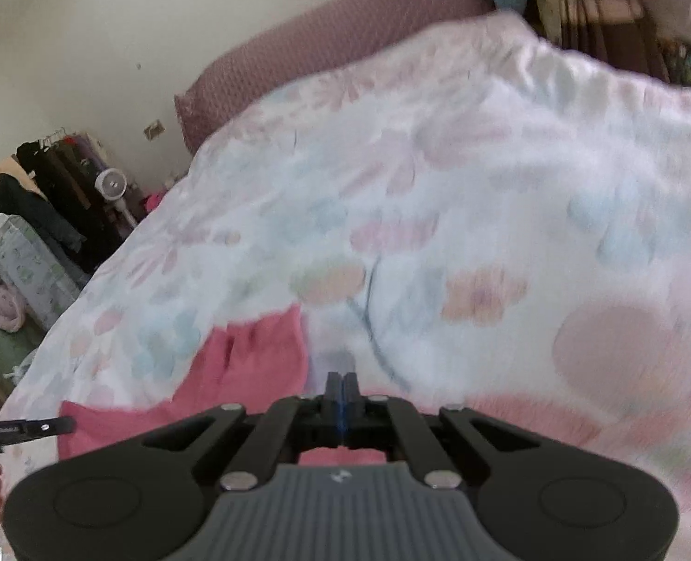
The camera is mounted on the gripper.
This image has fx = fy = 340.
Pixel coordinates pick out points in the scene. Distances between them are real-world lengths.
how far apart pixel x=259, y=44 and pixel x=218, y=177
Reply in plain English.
The distance is about 3.1 ft.
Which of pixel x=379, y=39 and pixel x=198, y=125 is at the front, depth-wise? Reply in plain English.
The nearer one is pixel x=379, y=39.
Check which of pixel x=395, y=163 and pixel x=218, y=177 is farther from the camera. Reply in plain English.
It's pixel x=218, y=177.
